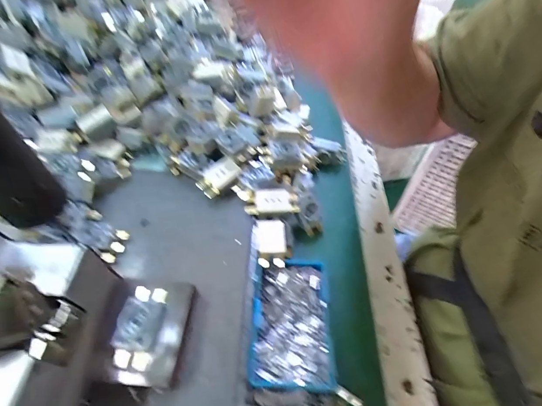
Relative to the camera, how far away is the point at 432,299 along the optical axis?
317 mm

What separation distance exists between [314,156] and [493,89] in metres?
0.204

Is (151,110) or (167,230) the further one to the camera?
(151,110)

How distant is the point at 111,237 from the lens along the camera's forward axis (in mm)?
305

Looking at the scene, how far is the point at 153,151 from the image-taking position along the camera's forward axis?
38.5 centimetres

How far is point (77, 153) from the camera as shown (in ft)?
1.118

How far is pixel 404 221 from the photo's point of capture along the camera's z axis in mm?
1155

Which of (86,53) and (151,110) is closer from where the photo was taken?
(151,110)

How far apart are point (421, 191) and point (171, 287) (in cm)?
97.5

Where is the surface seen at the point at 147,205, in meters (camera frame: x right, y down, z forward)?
(-0.143, 0.003, 0.345)

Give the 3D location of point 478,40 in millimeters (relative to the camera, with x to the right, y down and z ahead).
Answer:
(165, -129, 237)

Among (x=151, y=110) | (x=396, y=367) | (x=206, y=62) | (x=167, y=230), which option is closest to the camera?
(x=396, y=367)

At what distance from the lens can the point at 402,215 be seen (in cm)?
113.0

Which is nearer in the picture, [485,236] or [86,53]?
[485,236]

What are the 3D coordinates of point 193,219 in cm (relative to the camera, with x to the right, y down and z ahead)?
(-8.7, 1.8, 33.3)

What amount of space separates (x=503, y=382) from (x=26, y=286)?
1.220 feet

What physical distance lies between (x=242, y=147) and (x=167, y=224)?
0.399 feet

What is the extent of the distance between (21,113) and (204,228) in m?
0.265

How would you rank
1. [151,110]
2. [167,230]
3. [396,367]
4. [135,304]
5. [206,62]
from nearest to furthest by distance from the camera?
[135,304]
[396,367]
[167,230]
[151,110]
[206,62]

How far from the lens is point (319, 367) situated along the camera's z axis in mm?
263

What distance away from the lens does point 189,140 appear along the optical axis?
0.356 m

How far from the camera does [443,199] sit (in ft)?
3.273

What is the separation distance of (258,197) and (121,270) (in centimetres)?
16.0
